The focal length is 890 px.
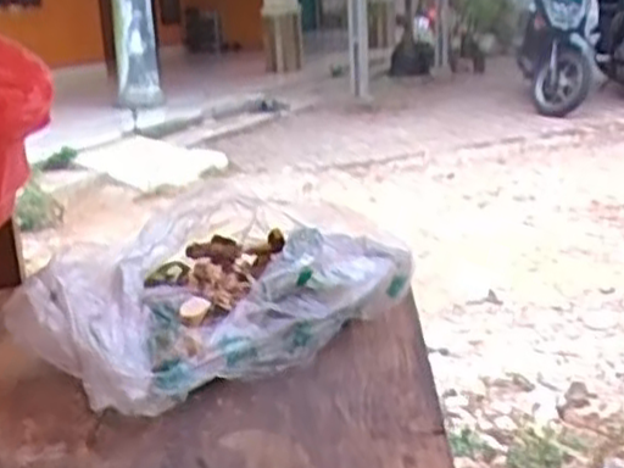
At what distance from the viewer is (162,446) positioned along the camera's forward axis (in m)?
0.57

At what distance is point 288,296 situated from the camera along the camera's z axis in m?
0.70

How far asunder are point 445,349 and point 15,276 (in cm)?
188.4

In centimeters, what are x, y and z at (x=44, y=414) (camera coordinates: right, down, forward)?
(-18.6, 12.6, 62.2)

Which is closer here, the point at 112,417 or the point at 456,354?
the point at 112,417

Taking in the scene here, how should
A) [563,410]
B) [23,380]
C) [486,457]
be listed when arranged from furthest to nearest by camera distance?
1. [563,410]
2. [486,457]
3. [23,380]

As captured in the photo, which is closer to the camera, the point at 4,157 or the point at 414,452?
the point at 414,452

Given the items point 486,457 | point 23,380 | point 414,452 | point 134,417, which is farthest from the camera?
point 486,457

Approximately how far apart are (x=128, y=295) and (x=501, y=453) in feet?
5.08

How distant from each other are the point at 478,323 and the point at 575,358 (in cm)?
34.2

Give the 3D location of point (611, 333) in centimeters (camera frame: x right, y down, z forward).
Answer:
(88.4, 29.4, 263.2)

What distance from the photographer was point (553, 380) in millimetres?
2370

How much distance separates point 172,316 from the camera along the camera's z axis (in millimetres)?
680

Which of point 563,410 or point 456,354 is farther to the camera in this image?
point 456,354

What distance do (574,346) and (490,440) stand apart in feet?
2.03

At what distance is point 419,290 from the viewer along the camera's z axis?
2.93 meters

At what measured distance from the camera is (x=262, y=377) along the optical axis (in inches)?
25.32

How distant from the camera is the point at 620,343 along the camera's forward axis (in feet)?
8.39

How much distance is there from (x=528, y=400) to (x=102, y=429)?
1819 mm

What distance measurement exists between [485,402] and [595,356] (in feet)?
1.49

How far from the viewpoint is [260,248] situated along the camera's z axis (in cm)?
79.7

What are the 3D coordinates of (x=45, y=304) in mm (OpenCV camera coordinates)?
(-192, 51, 644)

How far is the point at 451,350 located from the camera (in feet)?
8.56
